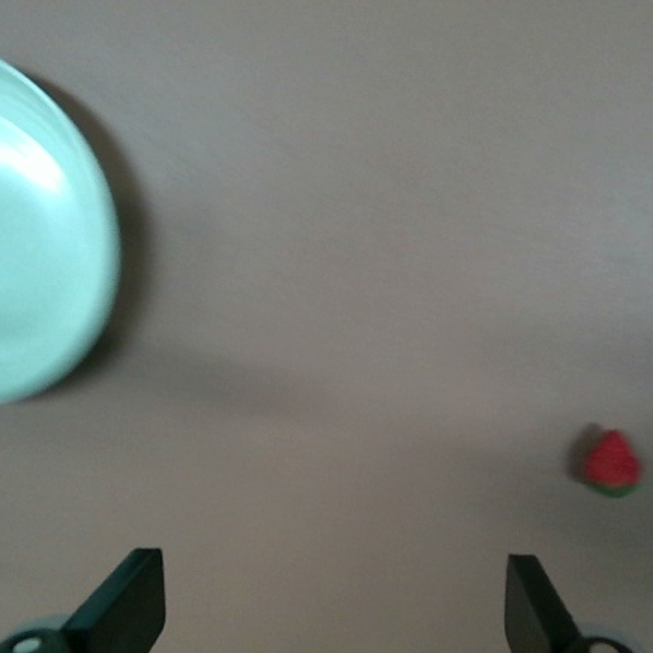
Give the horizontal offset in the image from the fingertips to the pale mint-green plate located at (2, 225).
left: 20.7 cm
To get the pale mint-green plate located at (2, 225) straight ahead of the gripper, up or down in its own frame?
up
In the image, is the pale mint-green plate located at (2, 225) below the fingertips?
no
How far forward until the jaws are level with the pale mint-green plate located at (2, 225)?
18.5 cm
